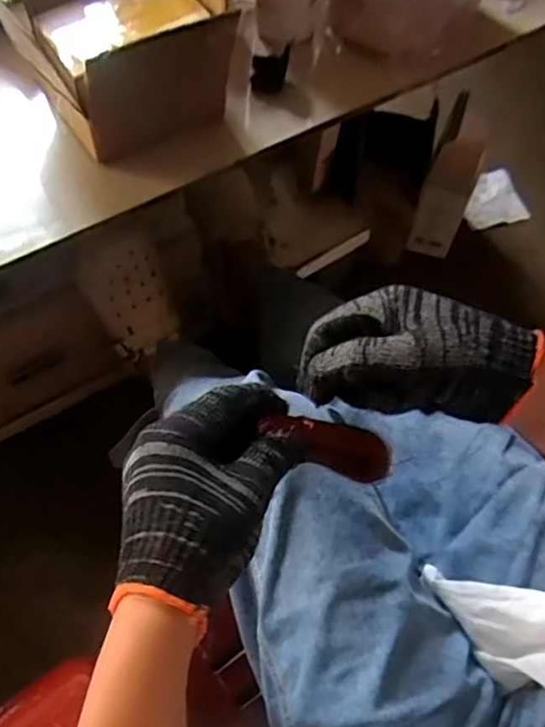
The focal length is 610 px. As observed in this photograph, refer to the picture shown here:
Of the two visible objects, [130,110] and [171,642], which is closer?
[171,642]

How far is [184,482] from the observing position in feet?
0.899

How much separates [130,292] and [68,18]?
0.857 ft

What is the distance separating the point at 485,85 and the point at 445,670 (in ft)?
3.985

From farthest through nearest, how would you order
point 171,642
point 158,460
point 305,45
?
point 305,45 > point 158,460 > point 171,642

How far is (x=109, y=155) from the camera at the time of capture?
0.651 meters

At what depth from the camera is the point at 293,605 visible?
0.431m

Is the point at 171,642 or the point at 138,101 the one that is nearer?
the point at 171,642

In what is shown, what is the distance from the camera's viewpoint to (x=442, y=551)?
52.2 cm

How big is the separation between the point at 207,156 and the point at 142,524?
500 mm

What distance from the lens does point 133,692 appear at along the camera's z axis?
0.229 meters

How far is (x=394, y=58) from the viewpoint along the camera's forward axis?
75.1 centimetres

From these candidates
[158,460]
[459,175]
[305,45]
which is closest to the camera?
[158,460]

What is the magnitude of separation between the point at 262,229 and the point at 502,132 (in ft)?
2.261

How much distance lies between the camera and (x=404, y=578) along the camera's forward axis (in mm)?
442

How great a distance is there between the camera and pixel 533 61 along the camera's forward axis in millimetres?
1447

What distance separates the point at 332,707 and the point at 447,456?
0.250 metres

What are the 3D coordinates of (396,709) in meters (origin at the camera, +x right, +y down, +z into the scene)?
(0.089, 0.244, 0.396)

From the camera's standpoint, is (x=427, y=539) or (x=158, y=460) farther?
(x=427, y=539)

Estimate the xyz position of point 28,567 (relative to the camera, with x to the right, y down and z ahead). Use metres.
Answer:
(-0.363, 0.304, 0.847)

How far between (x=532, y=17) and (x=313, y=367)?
0.695 meters

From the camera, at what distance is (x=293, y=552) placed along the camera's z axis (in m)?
0.441

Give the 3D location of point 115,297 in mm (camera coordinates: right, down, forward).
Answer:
(-191, -71, 763)
